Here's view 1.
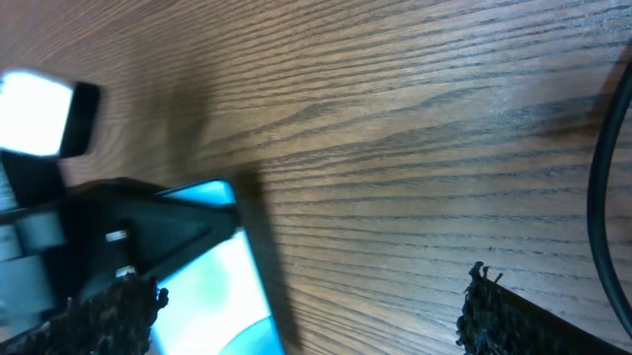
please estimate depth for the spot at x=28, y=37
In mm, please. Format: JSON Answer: {"estimate_mm": 400}
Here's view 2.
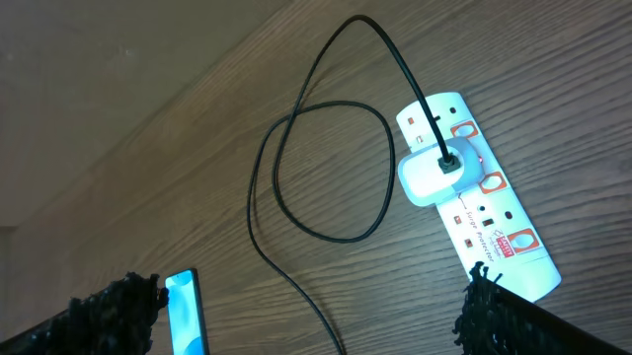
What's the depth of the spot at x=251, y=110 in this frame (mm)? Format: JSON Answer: {"estimate_mm": 491}
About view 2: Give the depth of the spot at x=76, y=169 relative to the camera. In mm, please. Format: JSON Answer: {"estimate_mm": 752}
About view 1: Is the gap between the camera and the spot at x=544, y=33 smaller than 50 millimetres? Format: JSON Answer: {"estimate": false}
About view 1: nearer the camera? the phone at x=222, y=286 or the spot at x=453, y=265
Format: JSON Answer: {"estimate": "spot at x=453, y=265"}
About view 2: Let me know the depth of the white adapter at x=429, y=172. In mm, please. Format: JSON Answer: {"estimate_mm": 283}
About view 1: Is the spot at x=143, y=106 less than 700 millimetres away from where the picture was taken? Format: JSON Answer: {"estimate": true}
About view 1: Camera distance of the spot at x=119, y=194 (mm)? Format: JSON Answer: {"estimate_mm": 168}
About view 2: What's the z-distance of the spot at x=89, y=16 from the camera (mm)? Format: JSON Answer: {"estimate_mm": 424}
